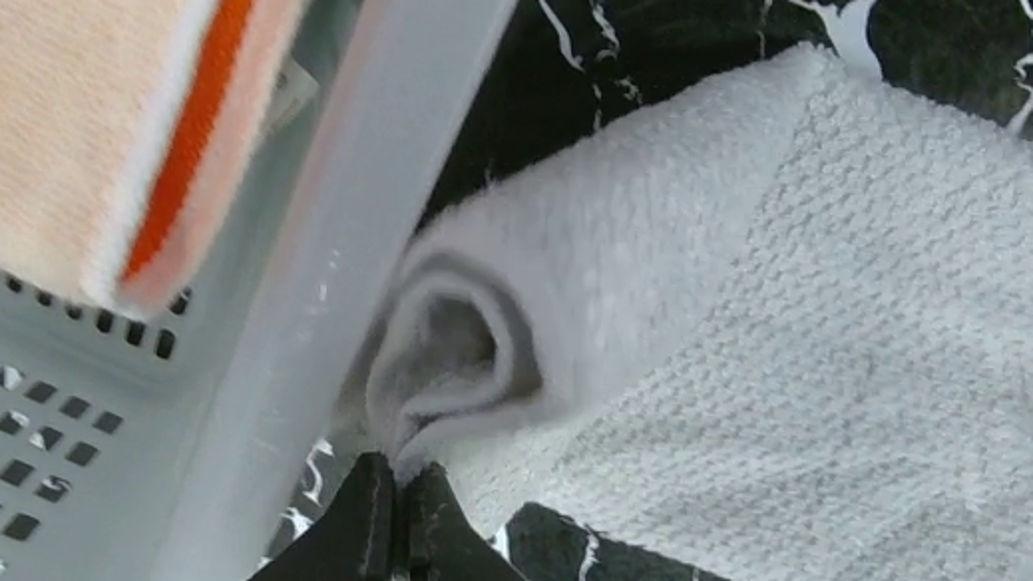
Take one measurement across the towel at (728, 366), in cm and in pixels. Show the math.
True size ≈ 13.4 cm
Edges: (680, 559), (809, 48)
Apparent size = √((809 - 680)² + (559 - 48)²) = 527 px
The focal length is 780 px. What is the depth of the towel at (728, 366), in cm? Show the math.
Distance = focal length · true size / apparent size = 780 · 13.4 / 527 = 19.8 cm
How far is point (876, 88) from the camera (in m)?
0.178
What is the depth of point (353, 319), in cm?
11.5
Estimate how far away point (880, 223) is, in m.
0.185
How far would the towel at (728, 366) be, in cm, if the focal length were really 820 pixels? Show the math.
Distance = focal length · true size / apparent size = 820 · 13.4 / 527 = 20.9 cm
